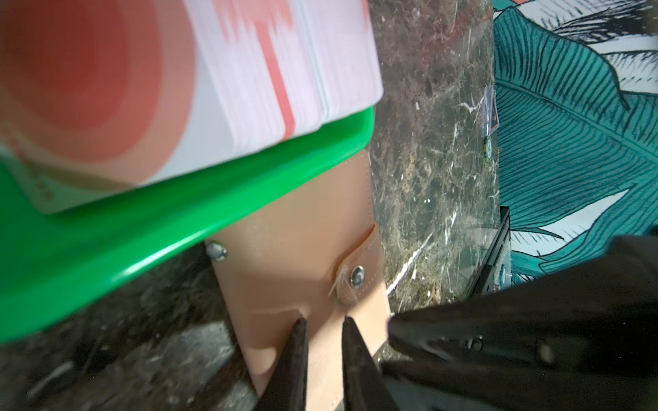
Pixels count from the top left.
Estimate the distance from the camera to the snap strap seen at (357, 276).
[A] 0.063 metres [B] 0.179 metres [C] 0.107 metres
[C] 0.107 metres
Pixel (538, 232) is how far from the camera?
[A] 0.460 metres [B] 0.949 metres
[A] 0.460 metres
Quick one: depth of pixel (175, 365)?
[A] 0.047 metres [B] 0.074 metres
[B] 0.074 metres
